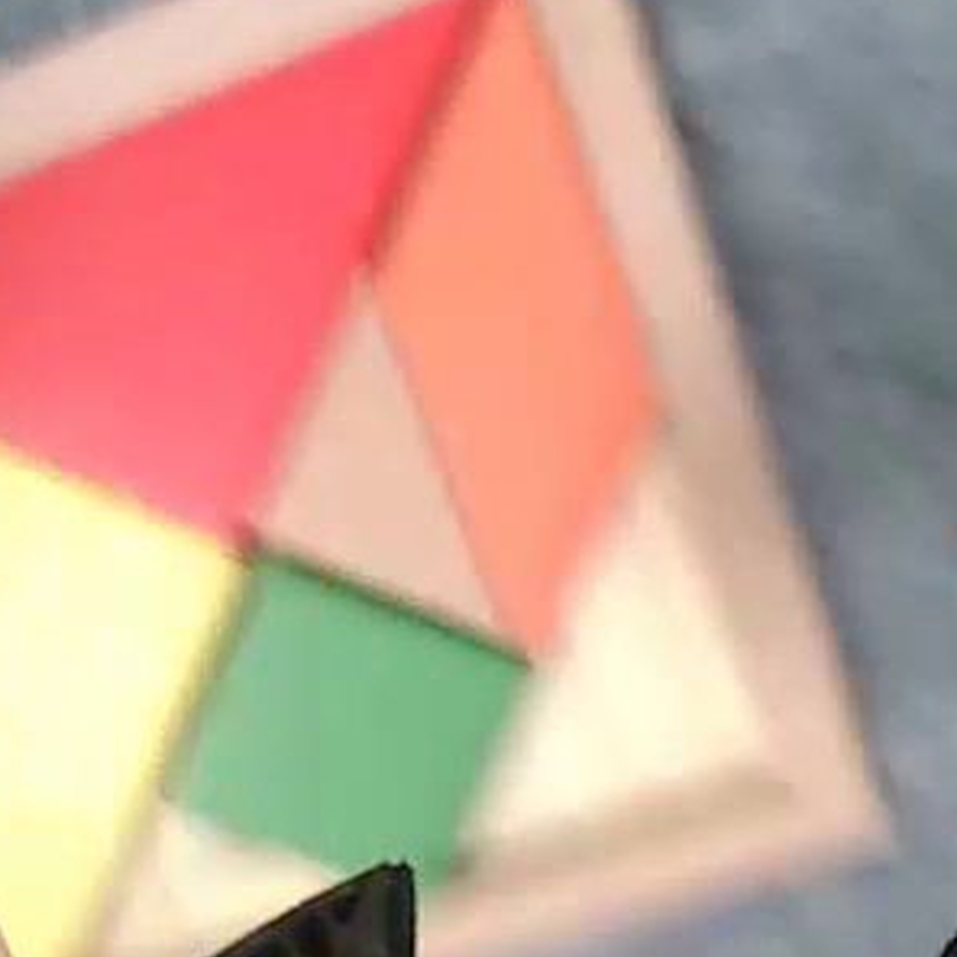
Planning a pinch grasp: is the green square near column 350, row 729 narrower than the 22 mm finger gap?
nope
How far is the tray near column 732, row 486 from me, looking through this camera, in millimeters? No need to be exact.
approx. 169 mm
